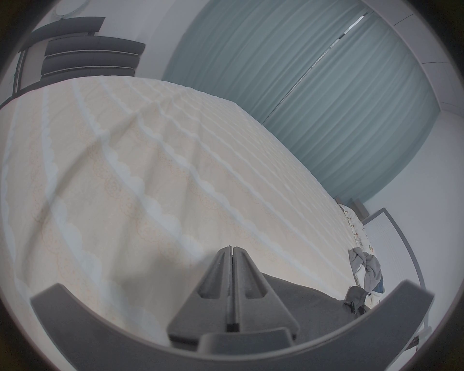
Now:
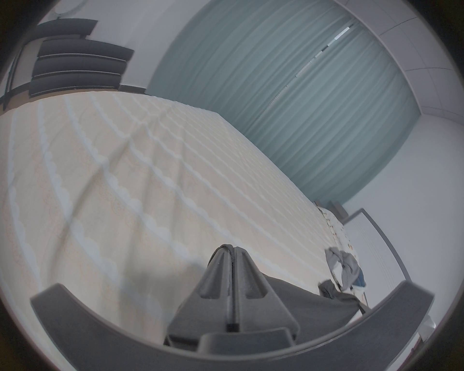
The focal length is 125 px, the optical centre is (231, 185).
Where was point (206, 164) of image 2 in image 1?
[226, 146]
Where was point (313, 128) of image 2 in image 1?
[334, 119]
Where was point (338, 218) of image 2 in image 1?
[359, 217]
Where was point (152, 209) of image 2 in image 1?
[157, 191]
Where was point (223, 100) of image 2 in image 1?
[239, 90]
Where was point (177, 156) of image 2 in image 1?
[193, 135]
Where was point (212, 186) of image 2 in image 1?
[233, 169]
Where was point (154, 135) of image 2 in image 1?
[167, 113]
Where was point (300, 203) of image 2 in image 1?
[322, 198]
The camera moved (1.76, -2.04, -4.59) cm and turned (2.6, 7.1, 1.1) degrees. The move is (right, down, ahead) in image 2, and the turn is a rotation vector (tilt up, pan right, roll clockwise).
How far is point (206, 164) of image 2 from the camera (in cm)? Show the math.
In image 1: (226, 146)
Lens distortion: small
Without the rotation = (226, 146) rotated by (-2.6, -7.1, -1.1) degrees = (210, 152)
Disparity in y = 152 - 164 = -12 px
Pixels from centre = 152 - 185 = -33 px
Depth = (focal length × move down - pixels from centre × move ahead) / disparity = (125 × (-2.04) - (-33) × (-4.59)) / (-12) = (-255 - 151.47) / (-12) = -406.47 / (-12) = 33.9 cm
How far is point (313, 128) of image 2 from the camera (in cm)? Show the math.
In image 1: (334, 119)
Lens distortion: too large to triangulate
Depth ≈ 118.2 cm
